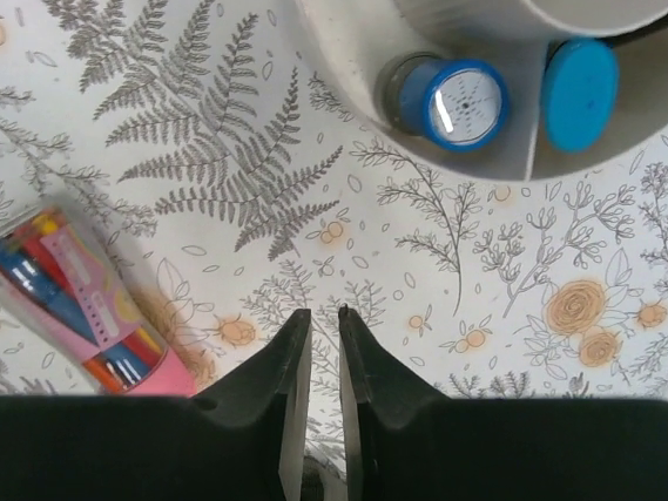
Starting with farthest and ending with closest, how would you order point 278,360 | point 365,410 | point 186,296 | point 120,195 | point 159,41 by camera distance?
point 186,296
point 120,195
point 159,41
point 278,360
point 365,410

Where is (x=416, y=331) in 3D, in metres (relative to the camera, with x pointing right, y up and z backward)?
(0.050, -0.050, -0.282)

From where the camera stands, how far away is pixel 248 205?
0.240m

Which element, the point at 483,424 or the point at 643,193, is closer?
the point at 483,424

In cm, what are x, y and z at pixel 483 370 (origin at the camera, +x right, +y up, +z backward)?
(9.7, -7.8, -30.0)

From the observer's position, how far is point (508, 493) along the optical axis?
0.098 ft

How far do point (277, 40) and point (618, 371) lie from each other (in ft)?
0.992

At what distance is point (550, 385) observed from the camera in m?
0.312

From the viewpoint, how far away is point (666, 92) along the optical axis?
0.153 m

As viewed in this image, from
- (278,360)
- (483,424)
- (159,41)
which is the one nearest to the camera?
(483,424)

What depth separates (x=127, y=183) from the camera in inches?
8.99

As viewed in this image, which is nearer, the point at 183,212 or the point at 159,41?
the point at 159,41

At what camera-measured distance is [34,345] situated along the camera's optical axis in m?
0.256

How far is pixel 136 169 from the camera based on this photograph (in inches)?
8.92

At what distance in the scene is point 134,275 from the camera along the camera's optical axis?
0.811 ft

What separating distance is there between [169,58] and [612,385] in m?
0.342

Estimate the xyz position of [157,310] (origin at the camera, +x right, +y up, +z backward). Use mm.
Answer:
(-99, -34, -257)

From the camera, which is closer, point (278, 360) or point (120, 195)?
point (278, 360)

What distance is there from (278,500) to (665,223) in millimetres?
295

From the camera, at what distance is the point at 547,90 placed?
150 mm

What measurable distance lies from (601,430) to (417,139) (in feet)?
0.484

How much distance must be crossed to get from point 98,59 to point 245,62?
66 mm

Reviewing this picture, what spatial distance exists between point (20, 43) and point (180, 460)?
233mm
